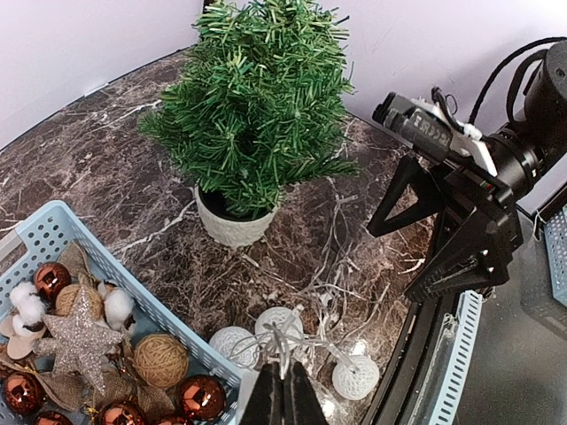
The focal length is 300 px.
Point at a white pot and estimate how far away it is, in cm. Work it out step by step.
Location: (231, 234)
Opposite edges: (199, 212), (264, 232)
Span in the image = sqrt((264 - 199)^2 + (232 - 212)^2) = 68 px
Actual span ≈ 8.3 cm
Depth = focal length * actual span / span in the image = 300 * 8.3 / 68 = 36.6 cm
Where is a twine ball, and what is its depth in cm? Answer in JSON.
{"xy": [160, 356], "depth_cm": 23.6}
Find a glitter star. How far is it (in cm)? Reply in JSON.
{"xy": [80, 343], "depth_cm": 21.8}
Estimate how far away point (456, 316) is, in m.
0.38
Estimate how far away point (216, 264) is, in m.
0.37
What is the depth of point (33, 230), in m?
0.26
